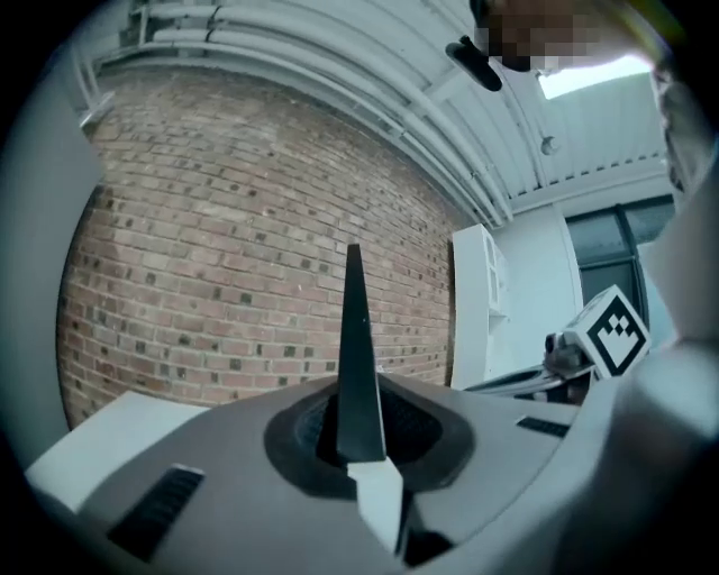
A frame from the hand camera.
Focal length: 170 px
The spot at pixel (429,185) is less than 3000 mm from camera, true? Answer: Yes
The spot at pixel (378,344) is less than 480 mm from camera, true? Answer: No
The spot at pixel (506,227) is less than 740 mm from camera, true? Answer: No
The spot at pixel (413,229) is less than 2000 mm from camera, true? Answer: Yes
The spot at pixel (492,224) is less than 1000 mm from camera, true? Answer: No
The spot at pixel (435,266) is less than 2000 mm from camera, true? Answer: Yes
